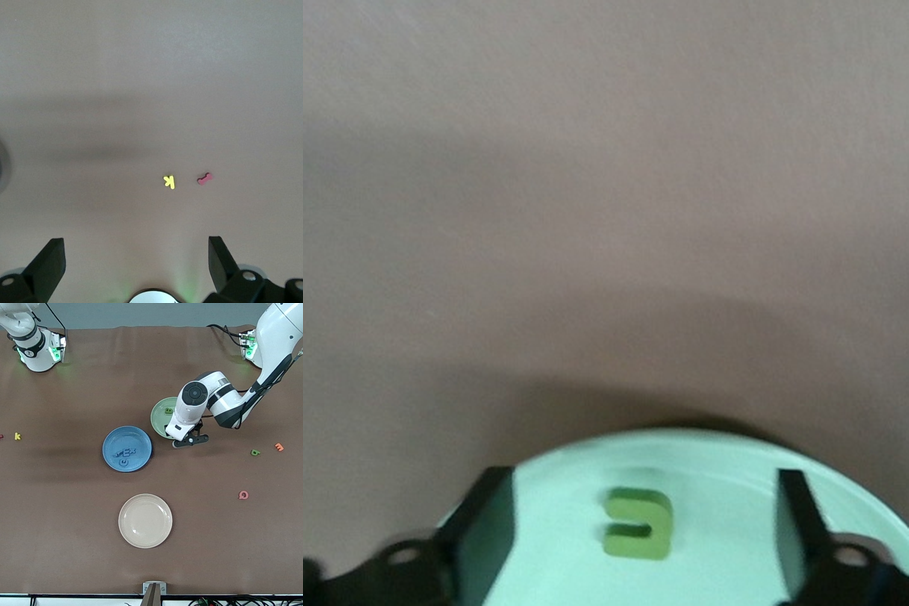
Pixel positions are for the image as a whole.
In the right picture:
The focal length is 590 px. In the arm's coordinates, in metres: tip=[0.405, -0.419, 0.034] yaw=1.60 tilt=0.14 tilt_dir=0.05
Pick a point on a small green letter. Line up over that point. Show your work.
Small green letter: at (639, 520)
Going straight down, the gripper lands at: (648, 457)
Error right in the picture ≈ -0.005 m
Error up in the picture ≈ -0.026 m
Picture right, in the arm's axes = (cos(yaw), sin(yaw)) = (cos(1.60), sin(1.60)) = (-0.029, 1.000)
Picture up, in the arm's axes = (-sin(yaw), cos(yaw)) = (-1.000, -0.029)
Move = error right × picture right + error up × picture up = -0.005 × (-0.029, 1.000) + (-0.026) × (-1.000, -0.029) = (0.026, -0.004) m
Target = tip + move = (0.405, -0.419) + (0.026, -0.004) = (0.431, -0.423) m
Distance to move = √(0.026² + (-0.004)²) = 0.026 m
Lined up already (within 0.02 m)? 0.026 ≥ 0.02, so no
